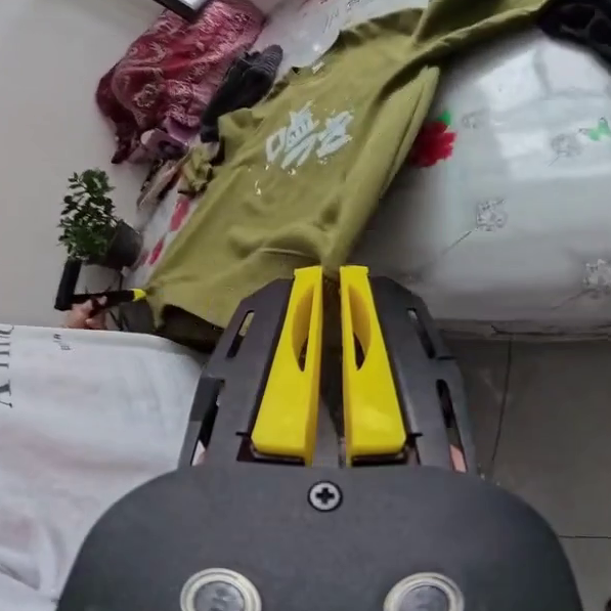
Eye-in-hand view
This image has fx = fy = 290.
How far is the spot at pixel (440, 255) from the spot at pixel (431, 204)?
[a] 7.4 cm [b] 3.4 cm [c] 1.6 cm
a
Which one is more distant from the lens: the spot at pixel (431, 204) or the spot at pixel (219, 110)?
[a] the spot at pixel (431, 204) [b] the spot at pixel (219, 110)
b
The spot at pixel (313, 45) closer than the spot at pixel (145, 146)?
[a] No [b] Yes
b
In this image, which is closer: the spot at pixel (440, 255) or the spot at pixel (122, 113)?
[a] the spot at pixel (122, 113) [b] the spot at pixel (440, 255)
b
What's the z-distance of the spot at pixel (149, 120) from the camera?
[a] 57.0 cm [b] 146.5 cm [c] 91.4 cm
b
